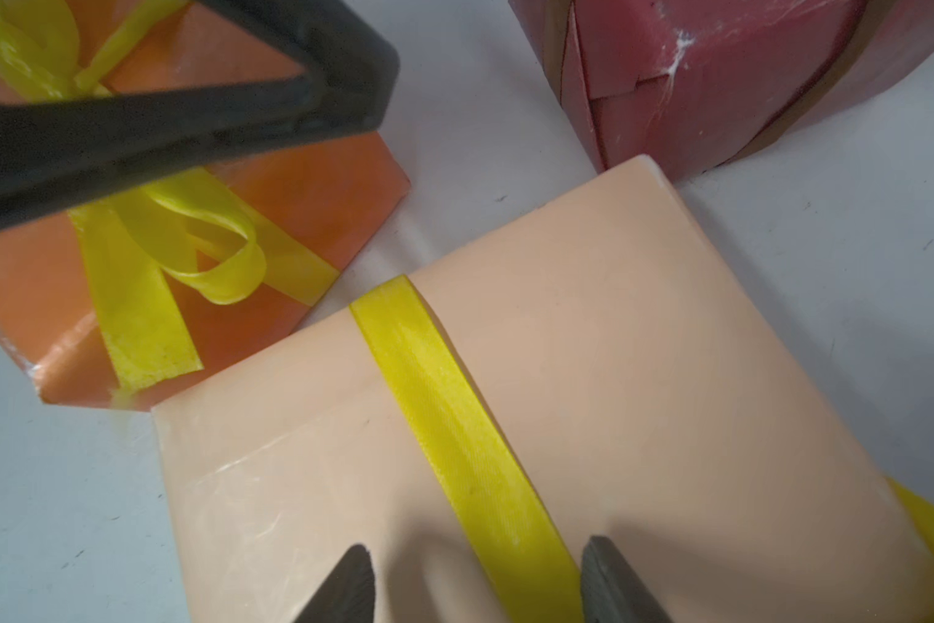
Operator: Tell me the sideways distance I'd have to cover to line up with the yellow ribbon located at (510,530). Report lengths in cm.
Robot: 1.2 centimetres right.
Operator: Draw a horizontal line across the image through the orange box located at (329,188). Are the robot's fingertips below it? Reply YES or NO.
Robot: YES.
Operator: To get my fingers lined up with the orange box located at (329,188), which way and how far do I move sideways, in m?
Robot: 0.050 metres left.
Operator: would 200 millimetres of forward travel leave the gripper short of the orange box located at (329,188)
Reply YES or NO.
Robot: NO.
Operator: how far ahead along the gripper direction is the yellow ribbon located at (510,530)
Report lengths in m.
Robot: 0.010 metres.
